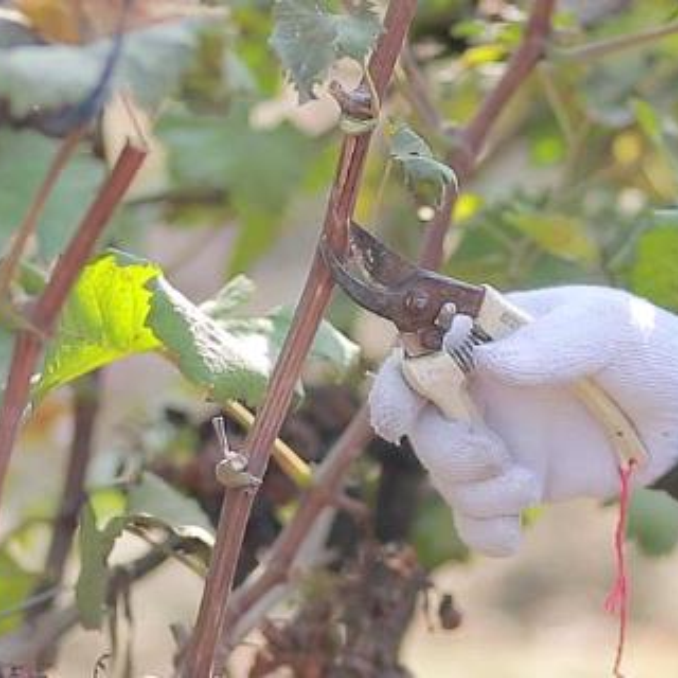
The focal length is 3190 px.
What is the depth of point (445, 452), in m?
1.404
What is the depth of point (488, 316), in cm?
139.4
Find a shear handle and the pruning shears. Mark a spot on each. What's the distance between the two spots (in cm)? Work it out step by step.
Shear handle: pixel (465, 409), depth ~ 140.9 cm
Pruning shears: pixel (435, 320), depth ~ 136.2 cm
Offset across the image ~ 4.2 cm
Depth offset = 140.9 - 136.2 = 4.7 cm
Straight-line distance = sqrt(offset across the image**2 + depth offset**2) = sqrt(4.2**2 + 4.7**2) = 6.3 cm
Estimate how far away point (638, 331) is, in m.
1.437
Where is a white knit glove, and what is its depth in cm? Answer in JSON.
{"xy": [547, 414], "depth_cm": 148.0}
